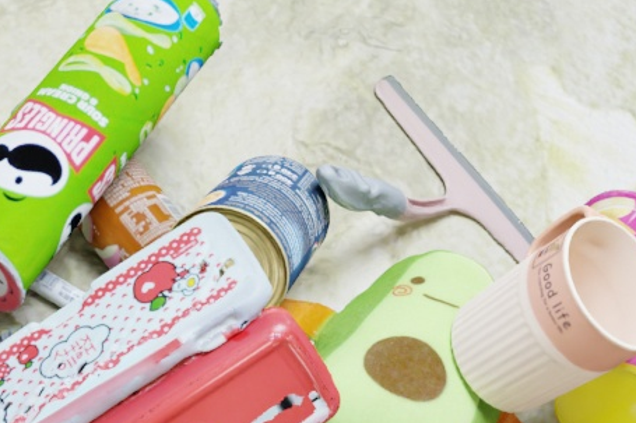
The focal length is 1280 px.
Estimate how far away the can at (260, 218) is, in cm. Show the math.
Opposite edges: (207, 194), (303, 270)
Real size: about 7.4 cm
Size in pixels = sqrt((303 - 207)^2 + (270 - 194)^2) = 122 px
Depth = focal length * real size / size in pixels = 1280 * 7.4 / 122 = 77.6 cm
